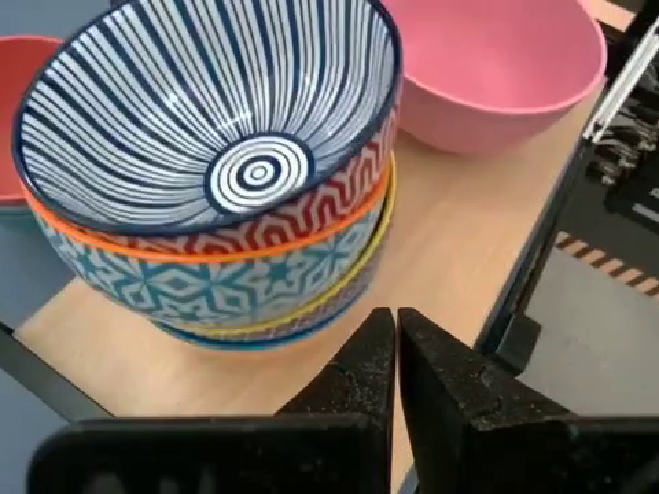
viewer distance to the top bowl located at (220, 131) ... 8.2 inches
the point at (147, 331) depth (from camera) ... 9.2 inches
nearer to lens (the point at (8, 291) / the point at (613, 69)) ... the point at (8, 291)
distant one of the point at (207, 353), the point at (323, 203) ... the point at (207, 353)
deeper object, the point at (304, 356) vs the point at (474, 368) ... the point at (304, 356)
